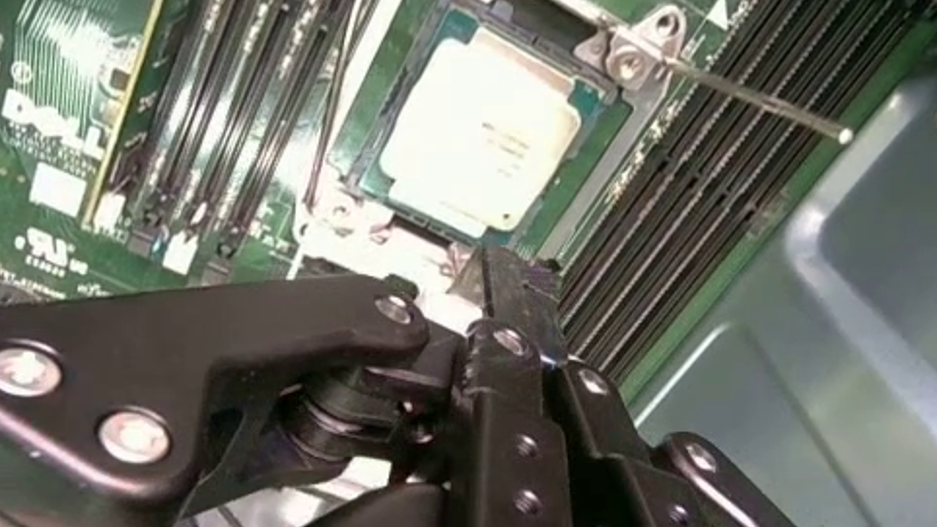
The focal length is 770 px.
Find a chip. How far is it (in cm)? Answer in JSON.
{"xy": [486, 123], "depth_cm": 19.6}
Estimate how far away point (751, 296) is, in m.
0.224
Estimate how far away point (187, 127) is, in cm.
19.9
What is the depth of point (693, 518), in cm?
9.7
